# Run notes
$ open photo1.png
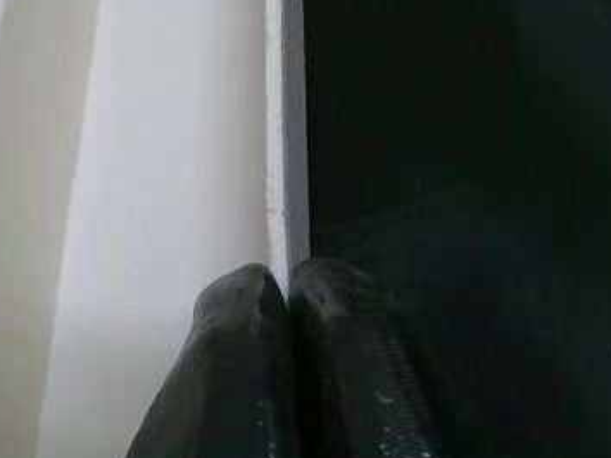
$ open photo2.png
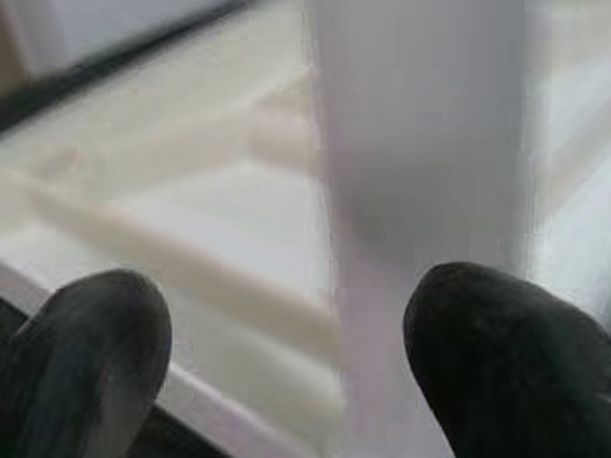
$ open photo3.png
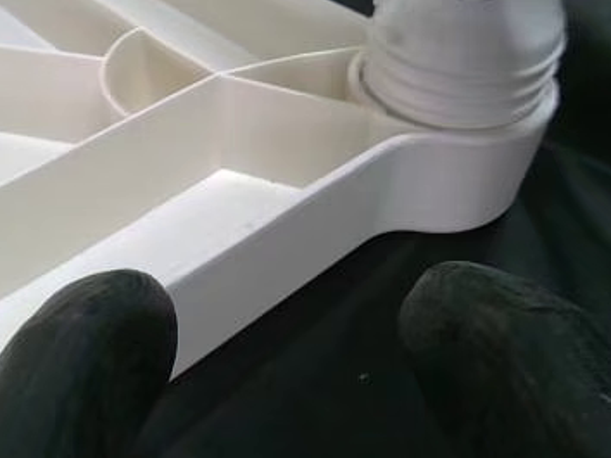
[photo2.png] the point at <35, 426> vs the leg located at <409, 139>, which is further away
the leg located at <409, 139>
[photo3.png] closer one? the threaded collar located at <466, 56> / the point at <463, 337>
the point at <463, 337>
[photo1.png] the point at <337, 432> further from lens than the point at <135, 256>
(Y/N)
N
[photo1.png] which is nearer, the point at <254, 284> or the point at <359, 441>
the point at <359, 441>
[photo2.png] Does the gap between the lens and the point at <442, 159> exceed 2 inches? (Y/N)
Y
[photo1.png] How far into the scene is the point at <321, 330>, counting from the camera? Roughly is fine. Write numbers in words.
three inches
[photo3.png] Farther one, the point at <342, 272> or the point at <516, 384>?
the point at <342, 272>
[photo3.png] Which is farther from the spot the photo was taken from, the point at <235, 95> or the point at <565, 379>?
the point at <235, 95>
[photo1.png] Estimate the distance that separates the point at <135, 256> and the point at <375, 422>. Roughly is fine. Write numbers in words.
four inches
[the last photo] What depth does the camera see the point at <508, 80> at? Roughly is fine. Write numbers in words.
six inches
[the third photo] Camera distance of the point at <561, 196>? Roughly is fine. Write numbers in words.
eight inches
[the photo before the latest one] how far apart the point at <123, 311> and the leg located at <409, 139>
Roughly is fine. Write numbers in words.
two inches
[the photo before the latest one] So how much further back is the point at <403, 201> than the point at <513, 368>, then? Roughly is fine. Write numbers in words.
two inches
